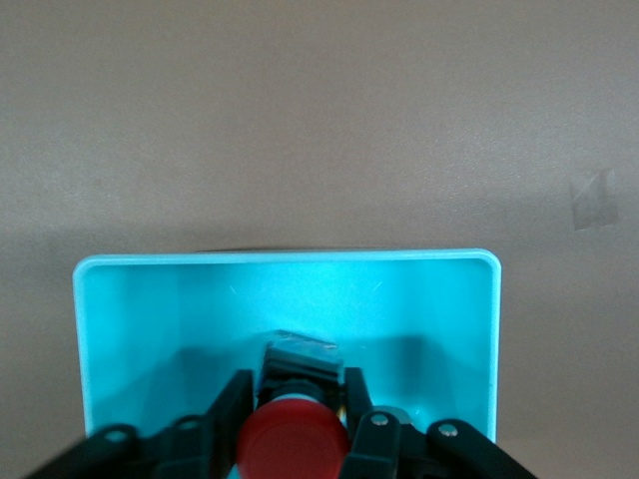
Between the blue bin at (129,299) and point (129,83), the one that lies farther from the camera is point (129,83).
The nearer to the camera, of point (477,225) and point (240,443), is point (240,443).
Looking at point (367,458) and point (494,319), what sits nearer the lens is point (367,458).
